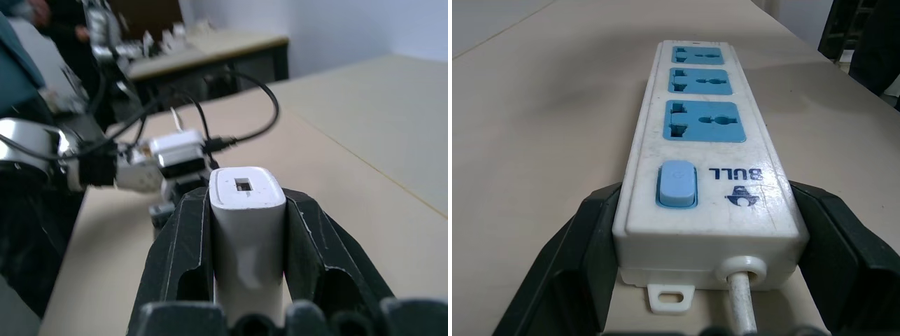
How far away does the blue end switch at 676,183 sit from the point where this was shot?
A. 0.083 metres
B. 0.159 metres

A.

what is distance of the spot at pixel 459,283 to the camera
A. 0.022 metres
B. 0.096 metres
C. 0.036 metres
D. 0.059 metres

B.

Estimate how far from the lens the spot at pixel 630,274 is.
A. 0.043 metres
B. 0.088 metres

B.

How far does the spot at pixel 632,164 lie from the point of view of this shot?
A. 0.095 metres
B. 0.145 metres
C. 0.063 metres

A.

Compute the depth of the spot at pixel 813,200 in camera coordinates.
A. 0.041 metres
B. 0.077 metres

B.

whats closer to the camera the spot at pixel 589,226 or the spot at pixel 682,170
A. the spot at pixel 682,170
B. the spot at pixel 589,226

B.

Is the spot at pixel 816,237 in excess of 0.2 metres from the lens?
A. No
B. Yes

A.

